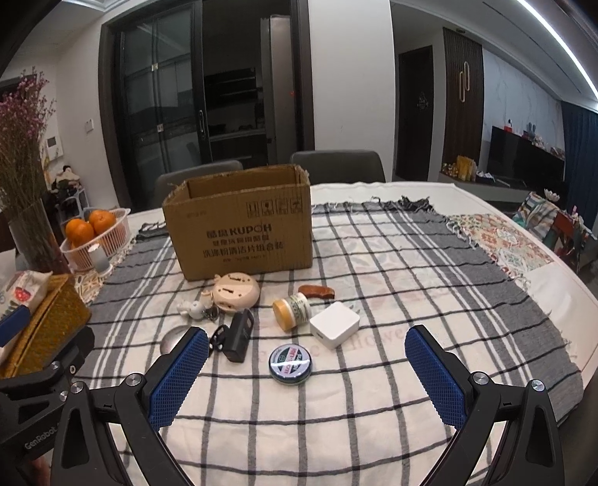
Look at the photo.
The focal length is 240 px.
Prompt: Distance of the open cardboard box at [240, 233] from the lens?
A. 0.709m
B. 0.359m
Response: B

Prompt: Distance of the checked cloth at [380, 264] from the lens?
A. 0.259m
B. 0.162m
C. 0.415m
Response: C

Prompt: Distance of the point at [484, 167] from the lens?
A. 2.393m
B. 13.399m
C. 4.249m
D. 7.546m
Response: A

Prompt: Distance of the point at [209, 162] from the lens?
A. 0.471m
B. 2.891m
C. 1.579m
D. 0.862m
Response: C

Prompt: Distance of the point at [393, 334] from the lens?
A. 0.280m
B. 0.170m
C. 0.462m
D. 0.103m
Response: A

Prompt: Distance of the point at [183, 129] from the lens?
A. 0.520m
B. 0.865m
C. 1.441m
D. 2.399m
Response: C

